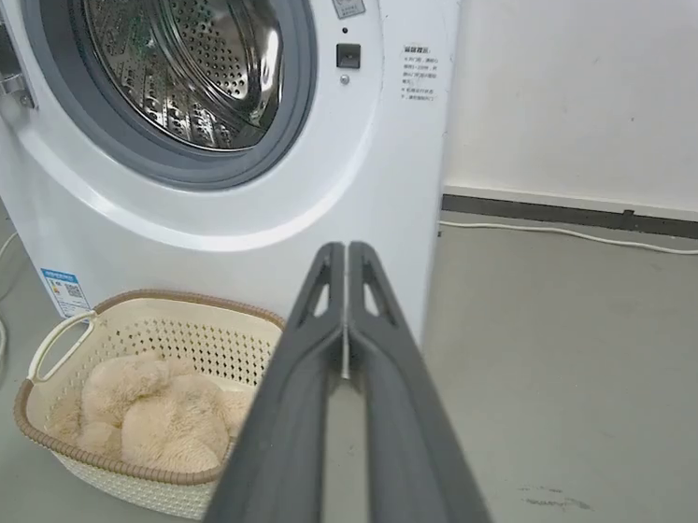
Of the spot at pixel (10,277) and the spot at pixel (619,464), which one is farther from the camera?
The spot at pixel (10,277)
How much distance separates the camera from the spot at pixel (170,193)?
57.0 cm
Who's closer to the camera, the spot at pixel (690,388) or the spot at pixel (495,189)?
The spot at pixel (690,388)
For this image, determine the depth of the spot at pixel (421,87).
39.9 cm
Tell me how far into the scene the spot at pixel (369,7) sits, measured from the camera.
38.4 cm
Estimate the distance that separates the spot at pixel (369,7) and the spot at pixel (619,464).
63.0 cm
